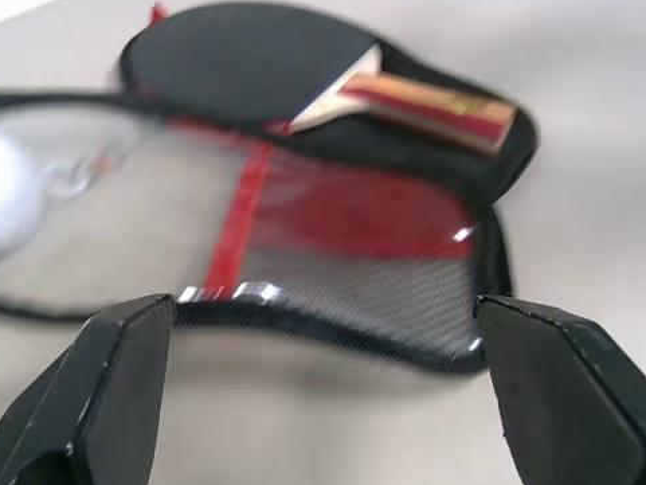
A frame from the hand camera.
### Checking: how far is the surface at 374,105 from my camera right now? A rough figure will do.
29 cm.

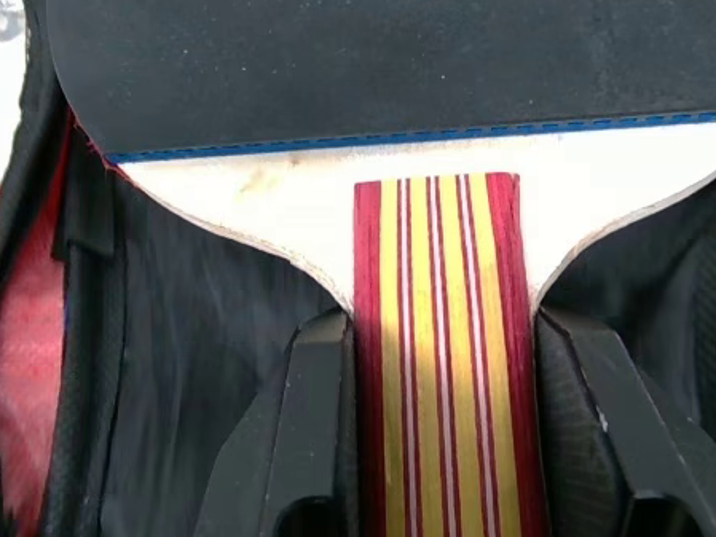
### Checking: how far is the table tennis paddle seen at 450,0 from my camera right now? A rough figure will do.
10 cm.

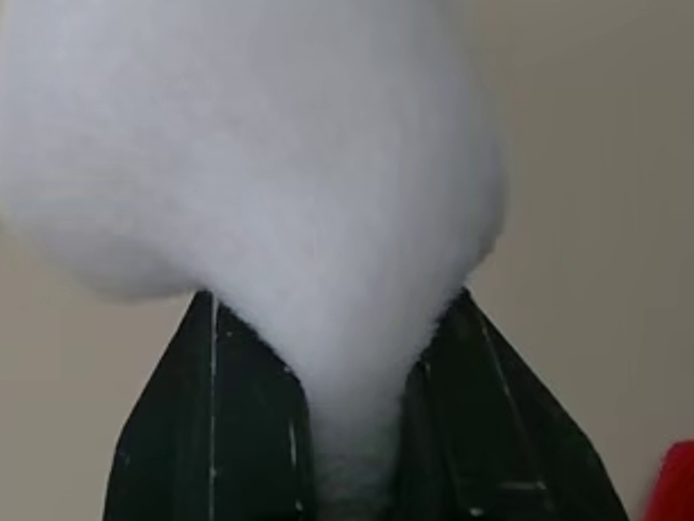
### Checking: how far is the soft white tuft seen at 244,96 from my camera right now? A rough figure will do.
7 cm.

